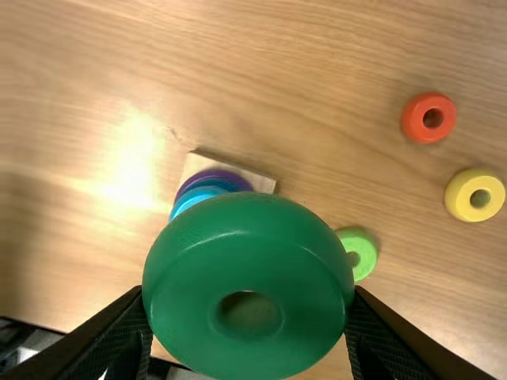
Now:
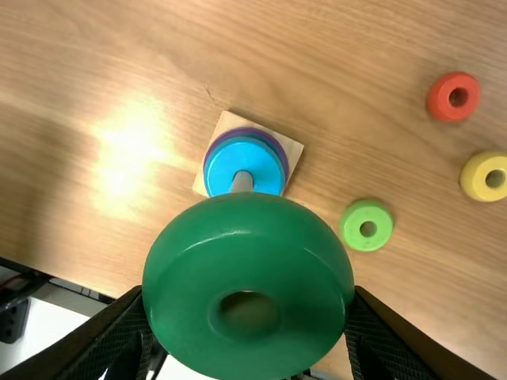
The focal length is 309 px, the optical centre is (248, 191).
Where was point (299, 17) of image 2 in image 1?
[258, 48]
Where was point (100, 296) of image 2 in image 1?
hidden
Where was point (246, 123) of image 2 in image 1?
[214, 163]
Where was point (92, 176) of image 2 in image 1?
[66, 225]
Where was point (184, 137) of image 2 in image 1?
[153, 180]
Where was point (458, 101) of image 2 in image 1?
[433, 122]
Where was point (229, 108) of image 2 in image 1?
[195, 148]
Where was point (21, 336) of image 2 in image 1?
out of view
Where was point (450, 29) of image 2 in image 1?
[418, 47]
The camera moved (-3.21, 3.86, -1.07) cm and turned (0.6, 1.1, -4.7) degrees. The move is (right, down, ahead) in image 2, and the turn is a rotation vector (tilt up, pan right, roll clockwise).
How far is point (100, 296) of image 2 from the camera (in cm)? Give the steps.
In image 1: hidden, so can't triangulate
Estimated depth ≈ 38.9 cm
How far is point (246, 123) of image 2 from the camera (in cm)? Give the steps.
In image 1: (214, 163)
Lens distortion: small
Without the rotation = (214, 163) rotated by (-0.6, -1.1, 4.7) degrees = (210, 163)
Shift in y = 163 - 123 = 40 px
Pixels from centre = 163 - 191 = -28 px
Depth = (focal length × move down - pixels from centre × move ahead) / shift = (309 × 3.86 - (-28) × (-1.07)) / 40 = (1192.74 - 29.96) / 40 = 1162.78 / 40 = 29.1 cm
